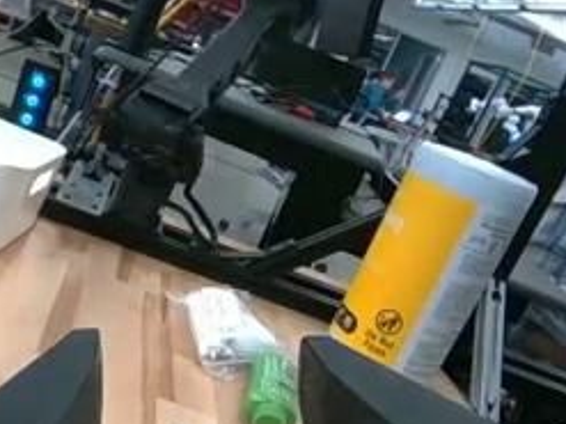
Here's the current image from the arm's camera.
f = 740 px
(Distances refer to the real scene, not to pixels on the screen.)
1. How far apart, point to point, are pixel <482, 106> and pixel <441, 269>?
~145.3 inches
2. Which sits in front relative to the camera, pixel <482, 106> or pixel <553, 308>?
Pixel <553, 308>
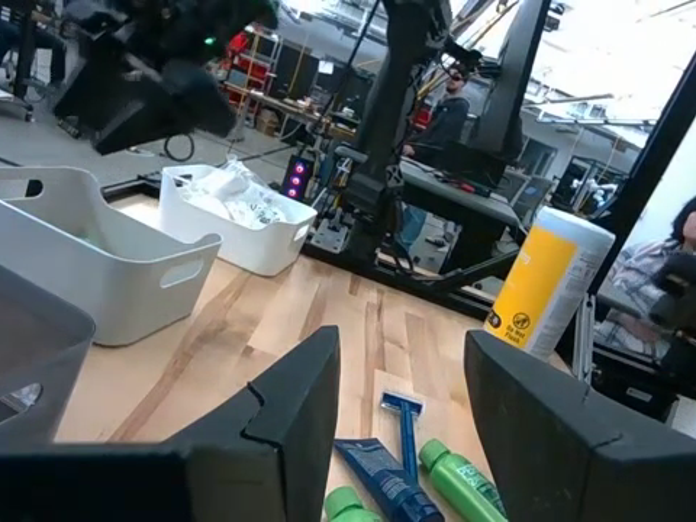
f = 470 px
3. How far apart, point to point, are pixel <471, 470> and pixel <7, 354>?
~13.1 inches
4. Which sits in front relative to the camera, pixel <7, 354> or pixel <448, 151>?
Pixel <7, 354>
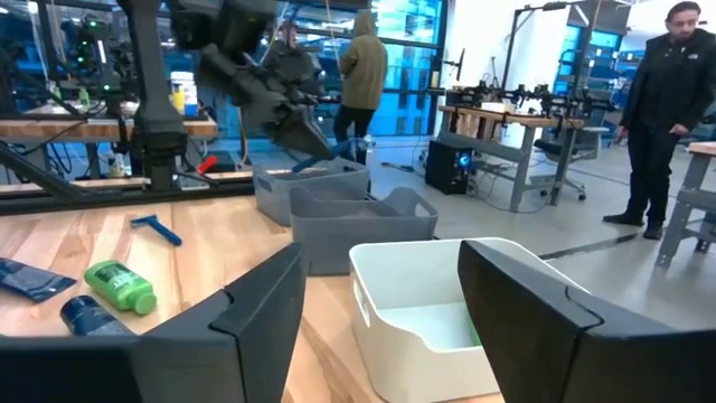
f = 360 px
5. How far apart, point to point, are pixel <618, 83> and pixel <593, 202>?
~79.0 inches
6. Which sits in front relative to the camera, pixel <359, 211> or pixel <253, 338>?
Pixel <253, 338>
